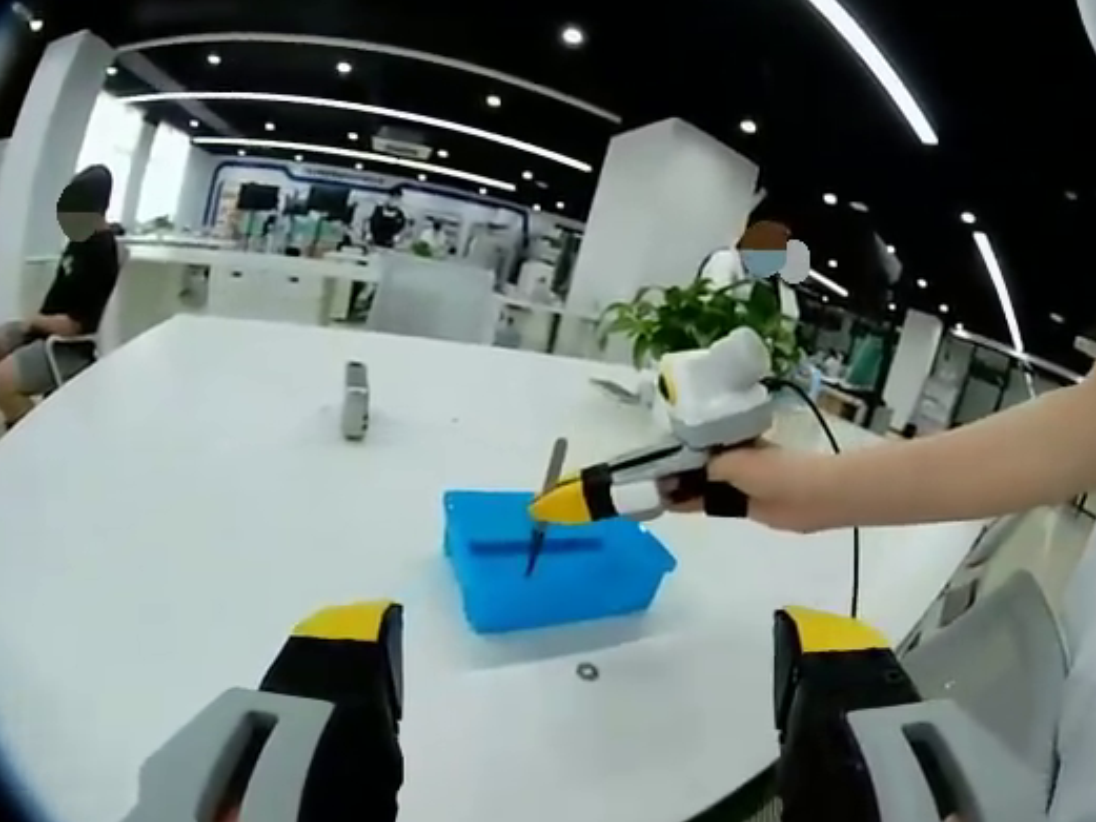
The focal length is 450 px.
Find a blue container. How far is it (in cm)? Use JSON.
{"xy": [617, 585], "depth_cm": 31.4}
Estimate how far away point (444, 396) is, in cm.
73.2
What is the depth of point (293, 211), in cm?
402.8
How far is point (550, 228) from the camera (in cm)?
498.2
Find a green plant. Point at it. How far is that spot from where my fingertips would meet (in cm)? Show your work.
Where the fingertips would meet: pixel (606, 603), depth ~ 11.6 cm
Green plant: pixel (667, 320), depth ~ 81.9 cm
Ahead = object depth - fingertip depth = 81.9 - 11.6 = 70.3 cm
Right of the fingertips ~ 13.5 cm
Down from the fingertips ~ -20.1 cm
Total distance = sqrt(ahead**2 + right**2 + down**2) = sqrt(70.3**2 + 13.5**2 + (-20.1)**2) = 74.4 cm
